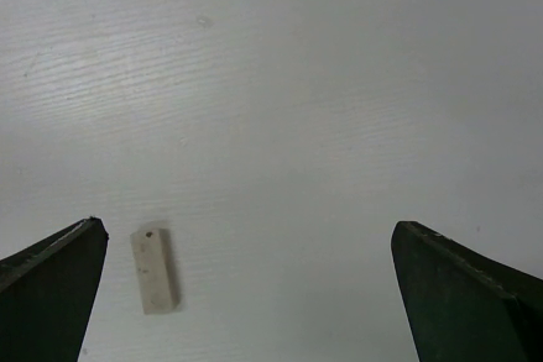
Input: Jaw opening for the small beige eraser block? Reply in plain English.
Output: The true width of the small beige eraser block is 22mm.
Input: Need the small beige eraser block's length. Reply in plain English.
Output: The length of the small beige eraser block is about 54mm.
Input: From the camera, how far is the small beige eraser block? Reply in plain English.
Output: The depth of the small beige eraser block is 312mm.
